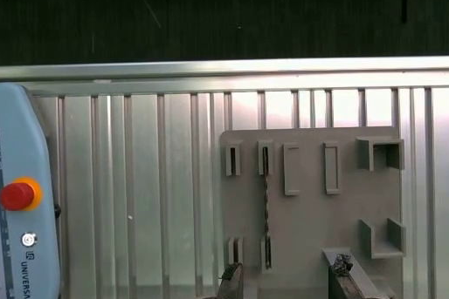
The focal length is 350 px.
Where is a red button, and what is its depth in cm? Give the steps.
Pixel: (17, 194)
Opposite edges: (16, 183), (16, 210)
Span in the image = 210 − 183 = 27 px
Actual span ≈ 2.8 cm
Depth = focal length × actual span ÷ span in the image = 350 × 2.8 ÷ 27 = 36.3 cm
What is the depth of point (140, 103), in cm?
40.9
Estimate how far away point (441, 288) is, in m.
0.41
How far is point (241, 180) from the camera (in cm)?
40.3
